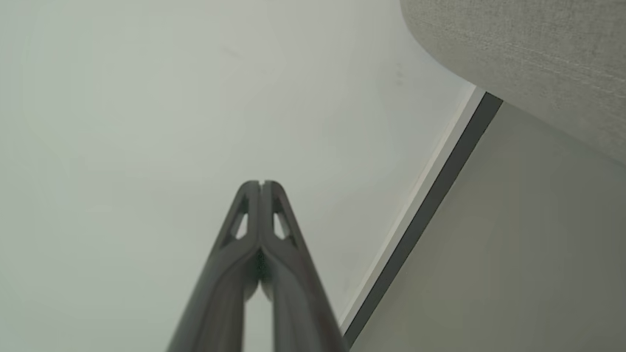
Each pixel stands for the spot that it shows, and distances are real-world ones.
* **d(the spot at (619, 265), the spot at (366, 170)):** 14.8 inches.
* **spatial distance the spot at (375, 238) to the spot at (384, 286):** 6.0 inches.
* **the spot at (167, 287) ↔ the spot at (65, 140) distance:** 14.6 inches.
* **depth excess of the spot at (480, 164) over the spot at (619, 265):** 9.3 inches.
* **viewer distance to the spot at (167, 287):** 29.3 inches.
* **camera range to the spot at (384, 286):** 34.6 inches.
